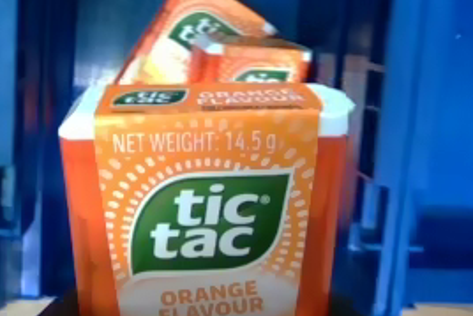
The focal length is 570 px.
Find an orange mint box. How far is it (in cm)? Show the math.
Position in the image: (207, 163)
Endpoints: (75, 256), (330, 256)
Apparent span = 330 - 75 = 255 px
Real span ~ 3.5 cm
Distance from the camera = focal length * real span / apparent span = 570 * 3.5 / 255 = 7.8 cm
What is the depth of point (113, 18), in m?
0.203
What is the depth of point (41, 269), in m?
0.160
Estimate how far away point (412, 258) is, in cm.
19.9
